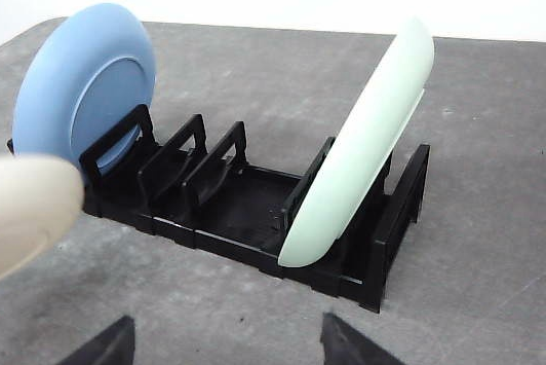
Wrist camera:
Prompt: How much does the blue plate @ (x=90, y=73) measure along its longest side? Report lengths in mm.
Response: It measures roughly 166 mm.

